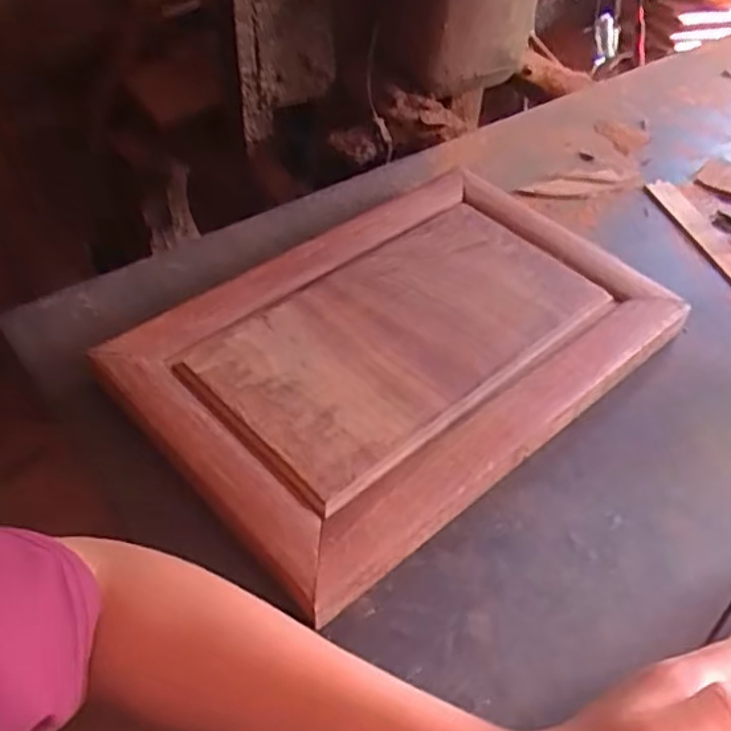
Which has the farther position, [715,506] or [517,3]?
[517,3]

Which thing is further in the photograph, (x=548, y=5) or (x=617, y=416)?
(x=548, y=5)

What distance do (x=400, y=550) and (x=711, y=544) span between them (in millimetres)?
197

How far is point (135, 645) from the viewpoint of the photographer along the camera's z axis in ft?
1.12

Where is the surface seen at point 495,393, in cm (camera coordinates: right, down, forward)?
(8.7, 1.9, 49.4)

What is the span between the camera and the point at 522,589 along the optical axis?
1.414 ft

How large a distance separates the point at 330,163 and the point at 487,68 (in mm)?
228

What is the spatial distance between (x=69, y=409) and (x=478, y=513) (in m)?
1.22

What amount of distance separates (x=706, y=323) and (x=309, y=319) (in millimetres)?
319

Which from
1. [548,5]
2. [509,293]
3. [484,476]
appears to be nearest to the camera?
[484,476]

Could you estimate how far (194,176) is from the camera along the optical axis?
46.85 inches

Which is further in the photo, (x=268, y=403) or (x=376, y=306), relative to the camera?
(x=376, y=306)

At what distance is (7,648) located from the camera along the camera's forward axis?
0.28 meters

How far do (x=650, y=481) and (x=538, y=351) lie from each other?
0.375 feet

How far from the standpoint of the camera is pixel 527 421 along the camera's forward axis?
48.1cm

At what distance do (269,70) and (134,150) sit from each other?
1.697ft

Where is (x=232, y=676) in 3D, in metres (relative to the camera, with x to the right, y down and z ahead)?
(-0.059, 0.137, 0.330)

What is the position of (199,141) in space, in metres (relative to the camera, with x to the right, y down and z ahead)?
(-0.241, -0.325, 1.089)

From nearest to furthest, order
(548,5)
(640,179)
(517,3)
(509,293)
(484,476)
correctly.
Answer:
1. (484,476)
2. (509,293)
3. (640,179)
4. (517,3)
5. (548,5)

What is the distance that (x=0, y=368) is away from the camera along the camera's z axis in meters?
1.46

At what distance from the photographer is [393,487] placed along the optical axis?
442 millimetres

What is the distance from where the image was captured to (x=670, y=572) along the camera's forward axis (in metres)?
0.44

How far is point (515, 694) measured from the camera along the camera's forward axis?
0.39m
